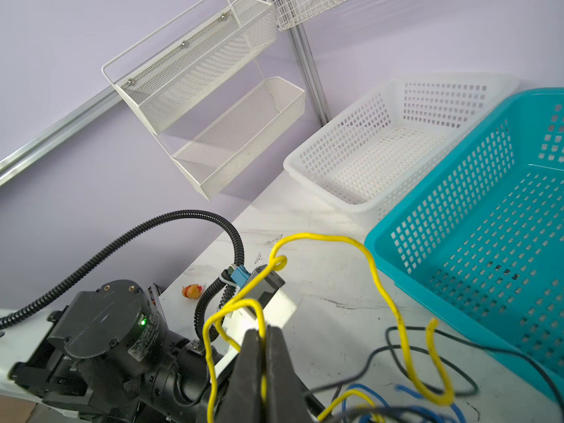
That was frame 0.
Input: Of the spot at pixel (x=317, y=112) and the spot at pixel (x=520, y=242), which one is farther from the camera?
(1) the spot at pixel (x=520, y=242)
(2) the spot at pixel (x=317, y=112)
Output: (2)
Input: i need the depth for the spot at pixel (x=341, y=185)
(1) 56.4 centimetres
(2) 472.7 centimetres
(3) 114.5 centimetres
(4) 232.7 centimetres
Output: (1)
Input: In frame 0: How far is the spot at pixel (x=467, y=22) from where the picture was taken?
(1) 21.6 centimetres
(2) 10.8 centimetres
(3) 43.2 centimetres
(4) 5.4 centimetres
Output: (3)
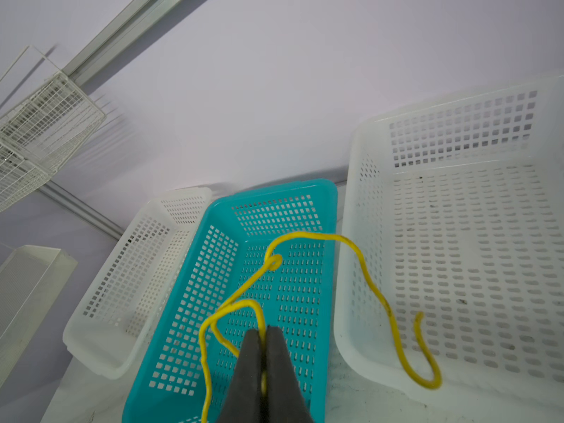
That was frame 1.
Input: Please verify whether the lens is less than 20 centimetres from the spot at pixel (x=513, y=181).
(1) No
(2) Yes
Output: (1)
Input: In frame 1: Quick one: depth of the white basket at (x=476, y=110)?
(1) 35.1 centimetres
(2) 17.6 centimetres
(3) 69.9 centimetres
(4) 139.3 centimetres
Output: (1)
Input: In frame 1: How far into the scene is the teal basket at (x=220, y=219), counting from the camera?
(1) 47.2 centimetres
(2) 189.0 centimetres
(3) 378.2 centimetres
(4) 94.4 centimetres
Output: (1)
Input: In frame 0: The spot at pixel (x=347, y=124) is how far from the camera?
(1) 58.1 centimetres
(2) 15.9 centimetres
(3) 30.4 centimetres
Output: (1)
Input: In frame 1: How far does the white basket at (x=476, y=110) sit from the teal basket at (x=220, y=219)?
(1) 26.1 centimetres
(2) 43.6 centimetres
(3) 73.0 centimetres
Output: (2)
